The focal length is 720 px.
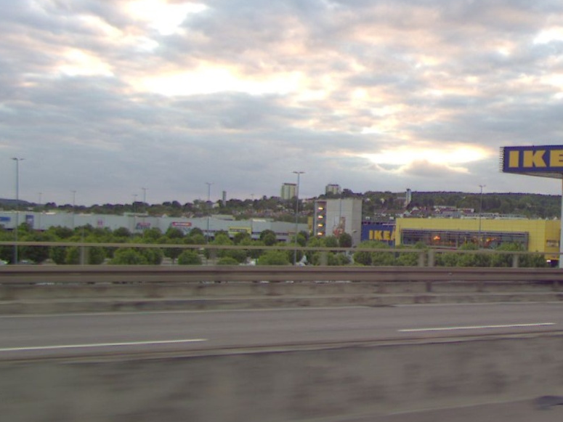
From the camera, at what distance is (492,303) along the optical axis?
1550 cm

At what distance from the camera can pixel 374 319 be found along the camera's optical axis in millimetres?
12352

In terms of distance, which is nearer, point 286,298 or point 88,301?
point 88,301

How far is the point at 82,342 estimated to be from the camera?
9768 millimetres

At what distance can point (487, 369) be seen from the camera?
6.07 meters

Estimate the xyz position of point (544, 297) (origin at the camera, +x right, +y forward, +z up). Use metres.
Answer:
(6.45, 16.79, -2.04)

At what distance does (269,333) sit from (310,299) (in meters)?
4.41

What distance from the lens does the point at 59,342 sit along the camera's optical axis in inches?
379

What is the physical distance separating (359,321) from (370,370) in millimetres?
6179

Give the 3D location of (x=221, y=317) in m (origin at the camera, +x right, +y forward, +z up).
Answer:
(-0.97, 12.82, -1.78)

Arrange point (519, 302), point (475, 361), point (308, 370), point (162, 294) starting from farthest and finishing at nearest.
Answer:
point (519, 302)
point (162, 294)
point (475, 361)
point (308, 370)

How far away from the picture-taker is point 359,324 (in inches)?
463

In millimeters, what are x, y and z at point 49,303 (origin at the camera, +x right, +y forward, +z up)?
(-3890, 13476, -1567)

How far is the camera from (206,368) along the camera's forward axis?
17.6 ft

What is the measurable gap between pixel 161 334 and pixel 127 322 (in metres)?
1.83

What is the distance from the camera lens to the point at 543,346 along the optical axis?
6.31 meters

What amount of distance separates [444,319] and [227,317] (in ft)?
12.3

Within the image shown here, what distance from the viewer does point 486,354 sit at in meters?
6.05

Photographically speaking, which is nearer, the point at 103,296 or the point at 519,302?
the point at 103,296

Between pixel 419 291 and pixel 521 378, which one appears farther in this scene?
pixel 419 291

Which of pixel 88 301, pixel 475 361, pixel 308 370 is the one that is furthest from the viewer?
pixel 88 301

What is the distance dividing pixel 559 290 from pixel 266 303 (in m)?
7.75

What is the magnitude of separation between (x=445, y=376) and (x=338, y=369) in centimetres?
99
